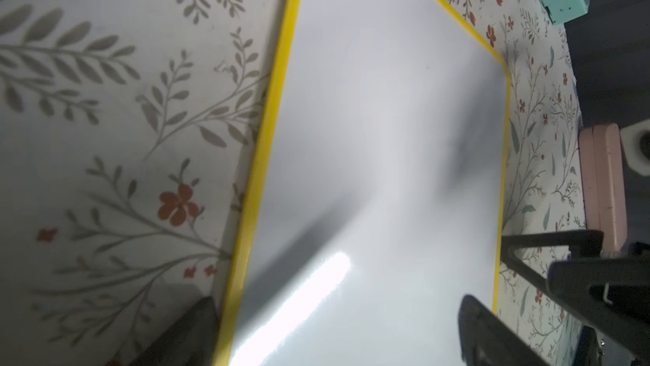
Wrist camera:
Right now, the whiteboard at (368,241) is 0.047 m from the gripper tips.
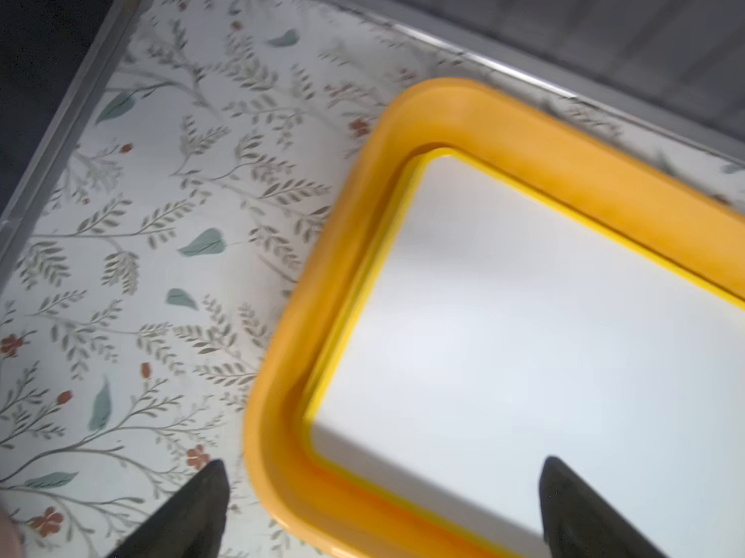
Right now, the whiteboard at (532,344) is 0.161 m from the gripper tips.
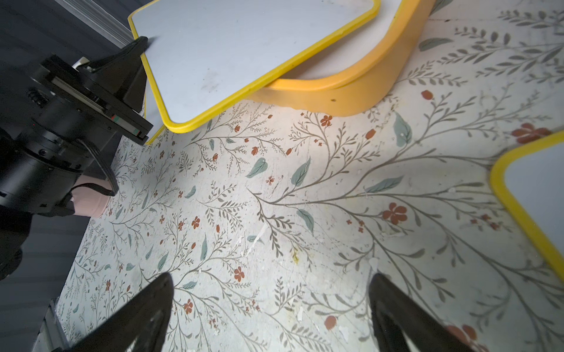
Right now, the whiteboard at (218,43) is 0.204 m from the gripper tips.
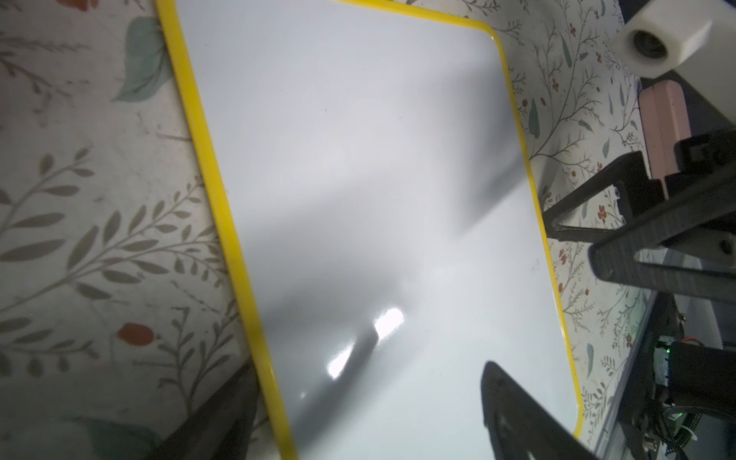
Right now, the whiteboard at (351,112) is 0.108 m from the gripper tips.
